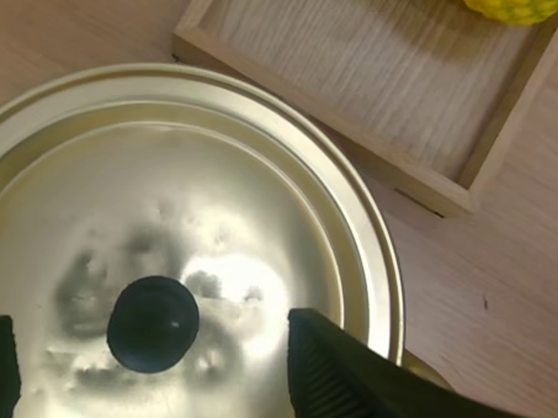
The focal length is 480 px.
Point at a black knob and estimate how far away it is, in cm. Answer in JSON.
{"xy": [154, 323], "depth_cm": 14.2}
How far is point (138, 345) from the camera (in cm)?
14.1
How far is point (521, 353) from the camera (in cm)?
24.0
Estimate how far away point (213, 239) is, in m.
0.160
